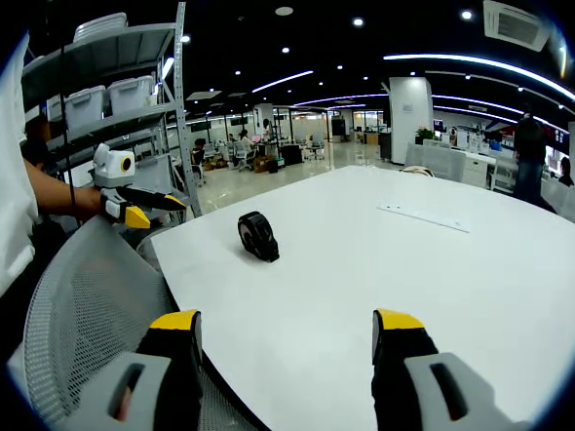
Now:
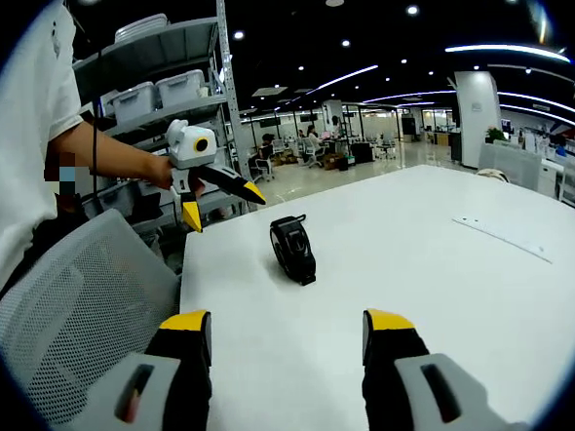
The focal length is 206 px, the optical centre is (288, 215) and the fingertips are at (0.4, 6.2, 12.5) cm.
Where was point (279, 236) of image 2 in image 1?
[249, 226]
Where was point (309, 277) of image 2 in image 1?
[274, 255]
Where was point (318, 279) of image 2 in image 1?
[281, 256]
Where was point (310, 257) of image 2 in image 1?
[273, 241]
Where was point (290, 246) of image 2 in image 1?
[260, 233]
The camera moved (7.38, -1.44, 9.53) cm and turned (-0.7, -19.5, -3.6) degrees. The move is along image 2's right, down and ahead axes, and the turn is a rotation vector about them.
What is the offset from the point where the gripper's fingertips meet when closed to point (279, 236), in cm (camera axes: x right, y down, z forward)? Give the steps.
Match in image 1: (249, 226)
Lens distortion: small
With the camera's turn undone = (249, 226) rotated by (0.7, 19.5, 3.6) degrees = (319, 223)
Disparity in x = 319 - 279 = 40 px
Pixels from centre = 319 - 288 = 31 px
Depth = (focal length * move right - pixels from centre * move ahead) / disparity = (206 * 7.38 - 31 * 9.53) / 40 = (1520.28 - 295.43) / 40 = 1224.85 / 40 = 30.6 cm
Right of the camera = (x - centre x) * depth / focal length = (279 - 288) * 30.6 / 206 = -1.3 cm
Down from the camera = (y - centre y) * depth / focal length = (236 - 215) * 30.6 / 206 = 3.1 cm
From the fingertips = (right, down, depth) - fingertips = (-1.3, 3.1, 30.6) - (0.4, 6.2, 12.5) = (-1.7, -3.1, 18.1) cm
Between the fingers? no
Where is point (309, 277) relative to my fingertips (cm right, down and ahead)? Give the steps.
Match in image 1: (274, 255)
Lens distortion: small
With the camera's turn undone = (274, 255) rotated by (0.7, 19.5, 3.6) degrees = (343, 255)
Disparity in x = 343 - 309 = 34 px
Pixels from centre = 343 - 288 = 55 px
Depth = (focal length * move right - pixels from centre * move ahead) / disparity = (206 * 7.38 - 55 * 9.53) / 34 = (1520.28 - 524.15) / 34 = 996.13 / 34 = 29.3 cm
Right of the camera ~ 3.2 cm
Down from the camera ~ 9.1 cm
From the fingertips = (right, down, depth) - fingertips = (3.2, 9.1, 29.3) - (0.4, 6.2, 12.5) = (2.8, 2.9, 16.8) cm
Between the fingers? no
